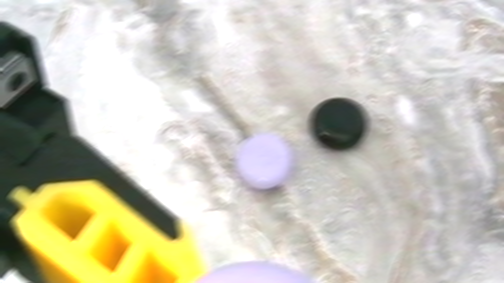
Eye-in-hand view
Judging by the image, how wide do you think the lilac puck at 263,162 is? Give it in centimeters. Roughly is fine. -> 5
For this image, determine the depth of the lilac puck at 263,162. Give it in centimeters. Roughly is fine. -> 42
